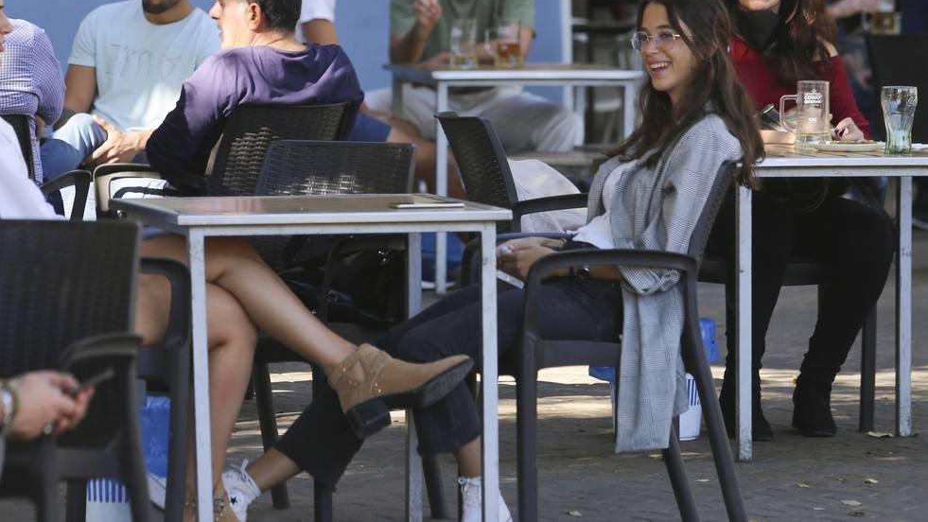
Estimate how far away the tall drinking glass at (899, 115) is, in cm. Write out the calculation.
Opposite edges: (898, 85), (898, 153)
Actual span ≈ 20.0 cm
Span in the image = 153 - 85 = 68 px
Focal length ≈ 4200 px
Distance from the camera = focal length · actual span / span in the image = 4200 · 20.0 / 68 = 1235.3 cm
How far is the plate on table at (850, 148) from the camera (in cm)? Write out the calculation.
Opposite edges: (818, 147), (884, 147)
Actual span ≈ 19.6 cm
Span in the image = 884 - 818 = 66 px
Distance from the camera = focal length · actual span / span in the image = 4200 · 19.6 / 66 = 1247.3 cm
